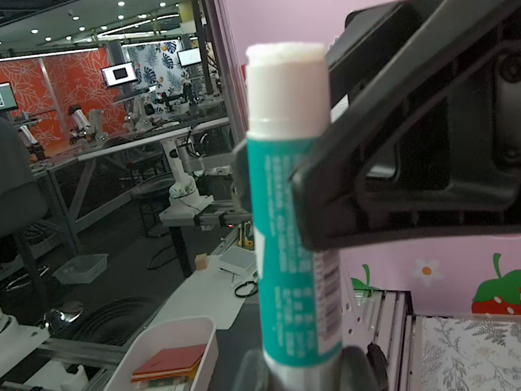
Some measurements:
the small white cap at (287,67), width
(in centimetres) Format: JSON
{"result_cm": 1.7}
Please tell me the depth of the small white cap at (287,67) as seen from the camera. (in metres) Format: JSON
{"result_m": 0.077}
